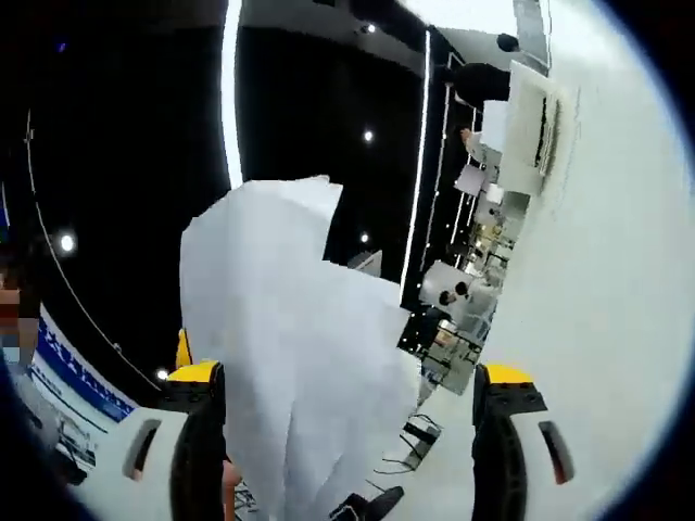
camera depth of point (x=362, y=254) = 3.69m
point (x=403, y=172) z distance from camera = 3.80m
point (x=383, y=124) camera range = 2.99m
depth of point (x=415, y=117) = 3.38m
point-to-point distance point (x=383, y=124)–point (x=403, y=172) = 1.04m
